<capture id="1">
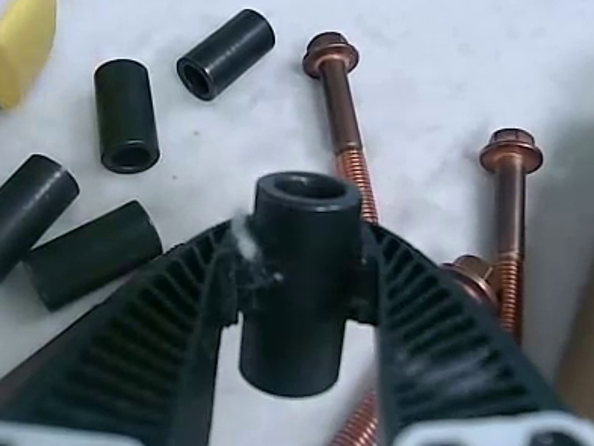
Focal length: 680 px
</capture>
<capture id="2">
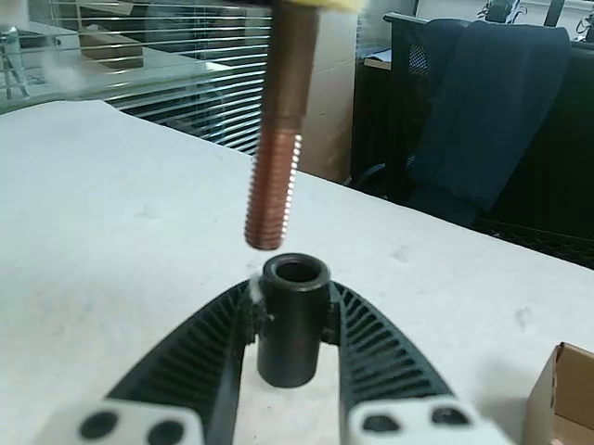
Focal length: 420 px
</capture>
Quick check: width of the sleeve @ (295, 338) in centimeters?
Approximately 2.1 centimeters.
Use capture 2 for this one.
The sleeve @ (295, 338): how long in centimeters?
Approximately 4.2 centimeters.
